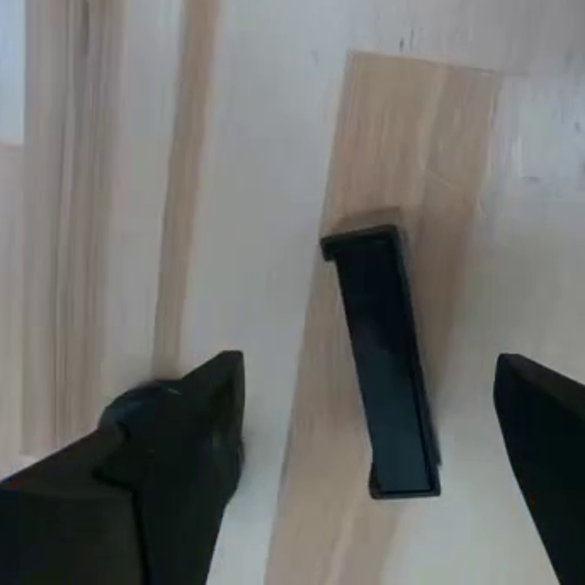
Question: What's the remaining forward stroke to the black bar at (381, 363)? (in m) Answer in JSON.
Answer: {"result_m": 0.006}

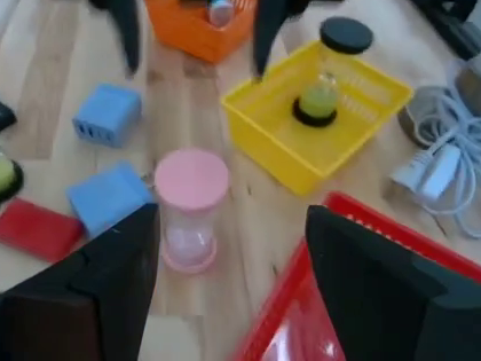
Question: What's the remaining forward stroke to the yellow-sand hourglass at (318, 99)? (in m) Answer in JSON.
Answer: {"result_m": 0.271}

